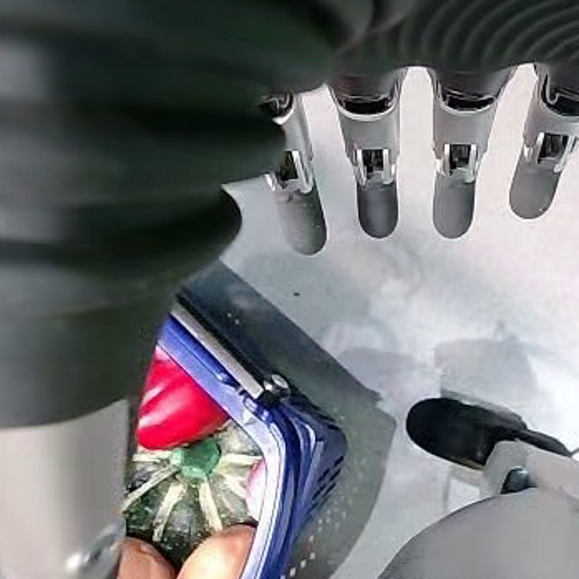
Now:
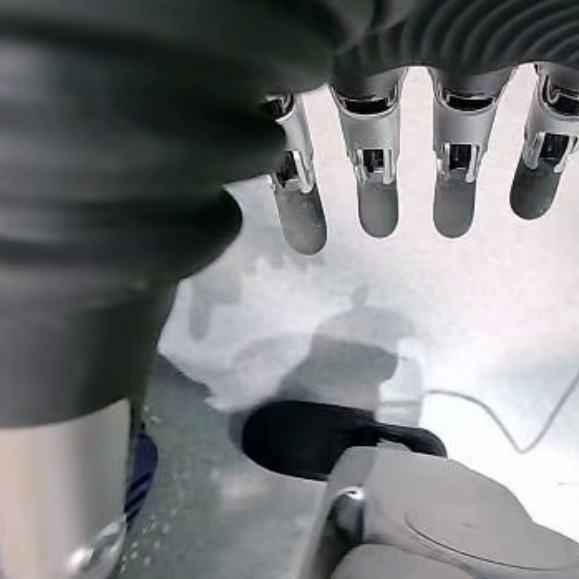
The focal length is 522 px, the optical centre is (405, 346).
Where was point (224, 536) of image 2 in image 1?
[391, 512]
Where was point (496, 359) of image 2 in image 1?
out of view
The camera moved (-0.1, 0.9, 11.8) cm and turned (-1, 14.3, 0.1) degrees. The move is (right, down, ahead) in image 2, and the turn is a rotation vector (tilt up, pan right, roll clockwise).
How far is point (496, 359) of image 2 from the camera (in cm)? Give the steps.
Same point in image 1: out of view, so can't triangulate
Estimated depth ≈ 55.8 cm
